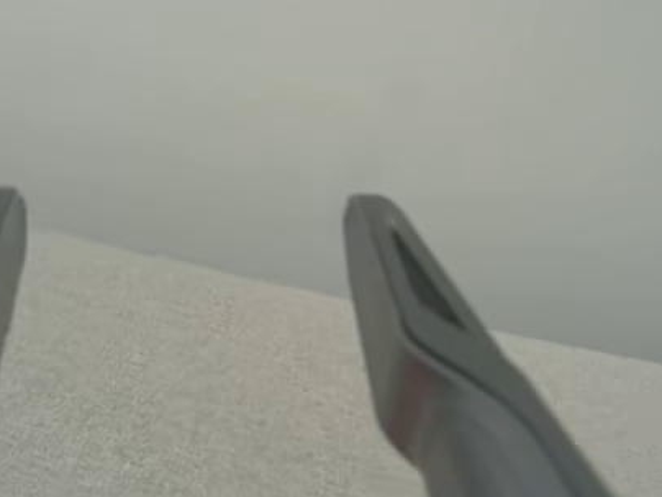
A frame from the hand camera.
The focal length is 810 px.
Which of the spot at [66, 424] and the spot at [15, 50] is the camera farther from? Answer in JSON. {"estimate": "spot at [15, 50]"}
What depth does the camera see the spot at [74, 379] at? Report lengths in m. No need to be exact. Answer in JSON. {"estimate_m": 0.38}
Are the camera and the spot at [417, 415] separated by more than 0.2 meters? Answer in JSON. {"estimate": false}
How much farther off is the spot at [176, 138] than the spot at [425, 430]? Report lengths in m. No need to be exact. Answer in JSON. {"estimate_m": 0.59}
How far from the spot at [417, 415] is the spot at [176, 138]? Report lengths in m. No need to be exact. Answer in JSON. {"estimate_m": 0.61}
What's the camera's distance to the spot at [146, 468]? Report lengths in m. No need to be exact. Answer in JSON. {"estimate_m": 0.34}
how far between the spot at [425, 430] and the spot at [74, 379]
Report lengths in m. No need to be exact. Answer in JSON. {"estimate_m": 0.32}
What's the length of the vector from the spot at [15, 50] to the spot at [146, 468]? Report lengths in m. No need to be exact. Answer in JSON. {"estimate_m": 0.46}
